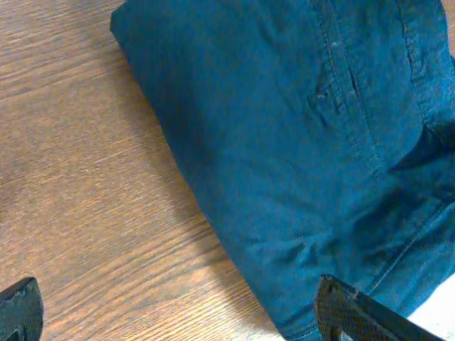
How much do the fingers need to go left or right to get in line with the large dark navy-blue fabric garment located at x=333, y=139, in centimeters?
Looks like 11.0 centimeters to the right.
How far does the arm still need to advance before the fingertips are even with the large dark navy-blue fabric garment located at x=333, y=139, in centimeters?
Roughly 15.1 centimeters.
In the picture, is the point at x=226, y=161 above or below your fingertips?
The point at x=226, y=161 appears above the fingertips in the picture.
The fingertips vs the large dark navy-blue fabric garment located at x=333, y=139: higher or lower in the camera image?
The fingertips are lower in the camera image.
